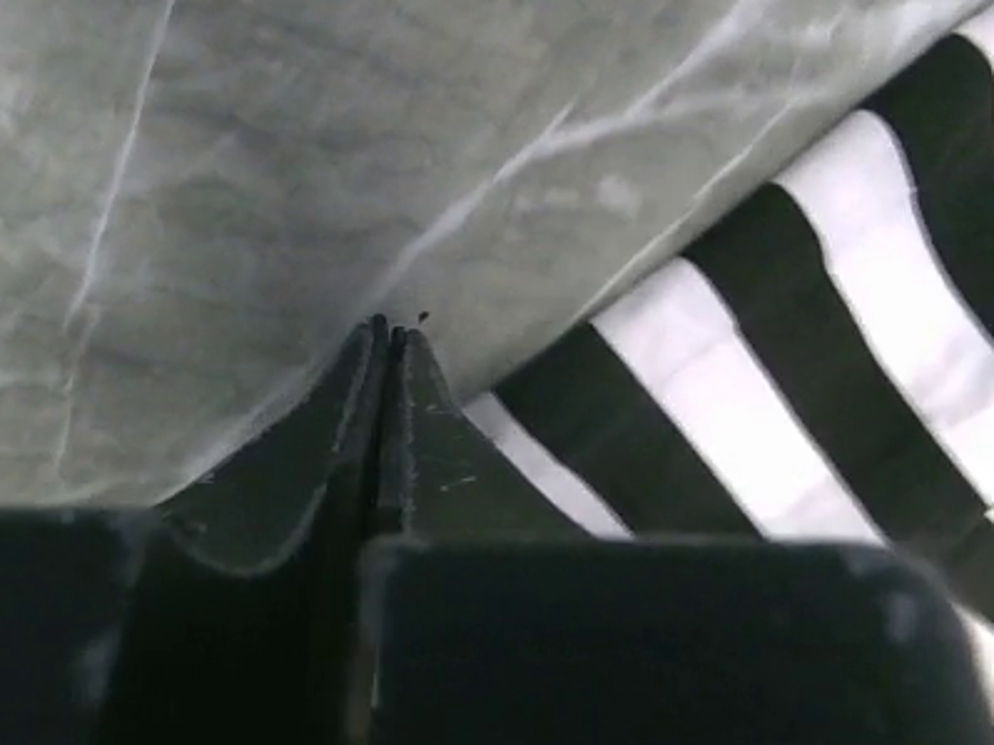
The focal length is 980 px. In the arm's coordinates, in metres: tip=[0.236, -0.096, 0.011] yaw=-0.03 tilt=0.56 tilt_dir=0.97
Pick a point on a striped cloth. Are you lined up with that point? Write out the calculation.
Striped cloth: at (945, 347)
Where the gripper would land: (384, 334)
Error right in the picture: about 0.097 m
Error up in the picture: about -0.010 m
Picture right, in the arm's axes = (cos(yaw), sin(yaw)) = (cos(-0.03), sin(-0.03)) = (1.000, -0.030)
Picture up, in the arm's axes = (-sin(yaw), cos(yaw)) = (0.030, 1.000)
Move = error right * picture right + error up * picture up = 0.097 * (1.000, -0.030) + (-0.010) * (0.030, 1.000) = (0.097, -0.013) m
Target = tip + move = (0.236, -0.096) + (0.097, -0.013) = (0.333, -0.109) m
Length of the move = sqrt(0.097^2 + (-0.013)^2) = 0.098 m
Lined up (within 0.02 m)? 0.098 >= 0.02, so no
